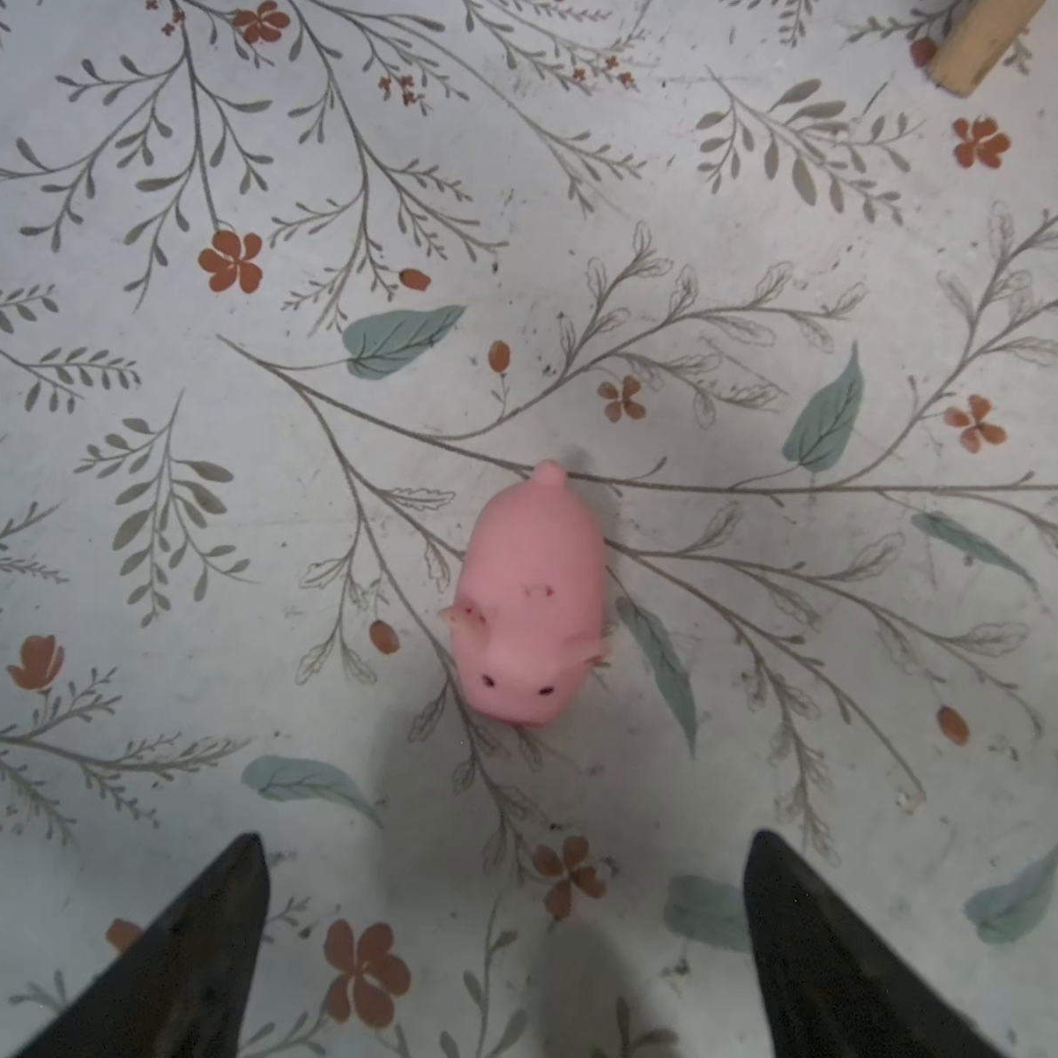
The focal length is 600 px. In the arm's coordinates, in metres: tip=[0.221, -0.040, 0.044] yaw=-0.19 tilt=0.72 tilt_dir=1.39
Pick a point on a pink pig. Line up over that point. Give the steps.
Pink pig: at (528, 600)
Going straight down, the gripper lands at: (500, 825)
Error right in the image ≈ 0.005 m
Error up in the image ≈ 0.042 m
Image right, in the arm's axes = (cos(yaw), sin(yaw)) = (cos(-0.19), sin(-0.19)) = (0.982, -0.189)
Image up, in the arm's axes = (-sin(yaw), cos(yaw)) = (0.189, 0.982)
Move = error right × image right + error up × image up = 0.005 × (0.982, -0.189) + 0.042 × (0.189, 0.982) = (0.013, 0.040) m
Goal = tip + move = (0.221, -0.040) + (0.013, 0.040) = (0.234, 0.000) m
Distance to move = √(0.013² + 0.040²) = 0.042 m
Lined up already (within 0.02 m)? 0.042 ≥ 0.02, so no
